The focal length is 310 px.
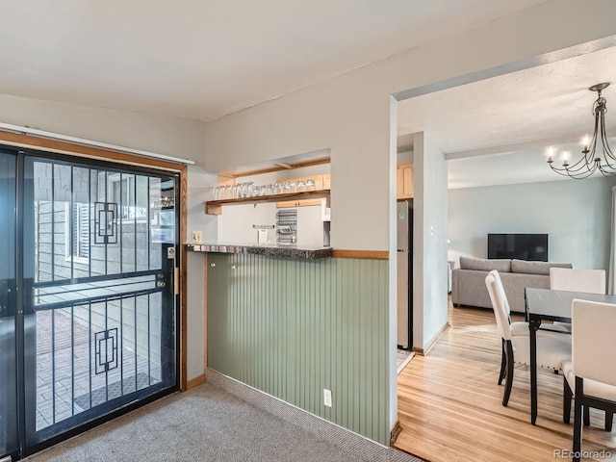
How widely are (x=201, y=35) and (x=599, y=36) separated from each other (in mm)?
1780

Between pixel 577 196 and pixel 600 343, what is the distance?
22.6 feet

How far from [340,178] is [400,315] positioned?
92.8 inches

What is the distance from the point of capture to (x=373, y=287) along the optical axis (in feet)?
6.35

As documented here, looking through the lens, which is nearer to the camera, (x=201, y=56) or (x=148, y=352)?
(x=201, y=56)

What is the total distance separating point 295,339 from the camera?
2.31 meters

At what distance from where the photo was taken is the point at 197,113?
8.65 ft

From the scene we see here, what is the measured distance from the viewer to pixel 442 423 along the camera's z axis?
2258 millimetres

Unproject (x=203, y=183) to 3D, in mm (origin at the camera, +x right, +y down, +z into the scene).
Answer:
(-990, -451, 2916)

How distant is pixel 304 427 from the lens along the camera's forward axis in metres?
2.21

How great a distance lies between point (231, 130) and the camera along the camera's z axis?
273 centimetres

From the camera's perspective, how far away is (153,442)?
2.08 m

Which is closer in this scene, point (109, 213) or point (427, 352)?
point (109, 213)

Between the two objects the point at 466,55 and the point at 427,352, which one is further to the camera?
the point at 427,352

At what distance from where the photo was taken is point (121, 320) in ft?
8.00

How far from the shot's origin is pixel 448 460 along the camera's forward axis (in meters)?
1.88

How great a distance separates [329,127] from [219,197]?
1.31 metres

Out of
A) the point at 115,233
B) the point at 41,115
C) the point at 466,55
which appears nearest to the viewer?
the point at 466,55

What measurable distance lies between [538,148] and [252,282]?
13.6ft

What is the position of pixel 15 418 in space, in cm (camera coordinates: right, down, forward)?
(-183, 118, 193)

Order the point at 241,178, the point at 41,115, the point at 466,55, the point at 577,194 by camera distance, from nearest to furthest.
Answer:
1. the point at 466,55
2. the point at 41,115
3. the point at 241,178
4. the point at 577,194

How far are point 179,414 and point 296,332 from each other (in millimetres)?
1155

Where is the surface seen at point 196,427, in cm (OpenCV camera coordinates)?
(-81, 143, 224)
